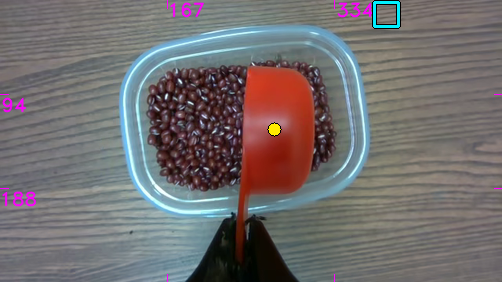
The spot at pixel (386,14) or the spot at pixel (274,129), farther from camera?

the spot at pixel (386,14)

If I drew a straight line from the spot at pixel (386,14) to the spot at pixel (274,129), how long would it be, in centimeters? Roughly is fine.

~22 cm

